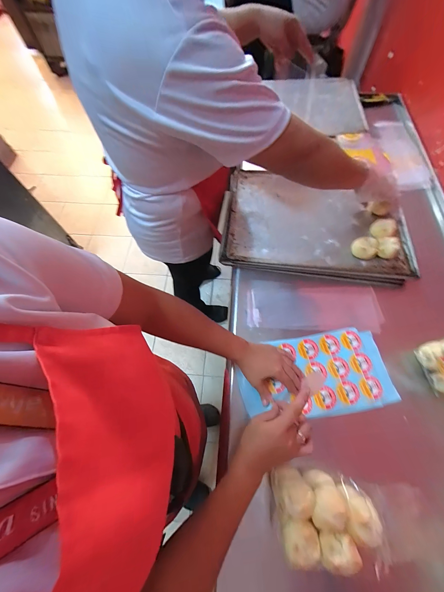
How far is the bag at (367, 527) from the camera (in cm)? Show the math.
Endpoints: (272, 513), (443, 539)
Physical size: about 25.9 cm
Size in pixels = sqrt((443 - 272)^2 + (539 - 513)^2) = 173 px
Focal length: about 240 px
Depth = focal length * physical size / size in pixels = 240 * 25.9 / 173 = 35.9 cm
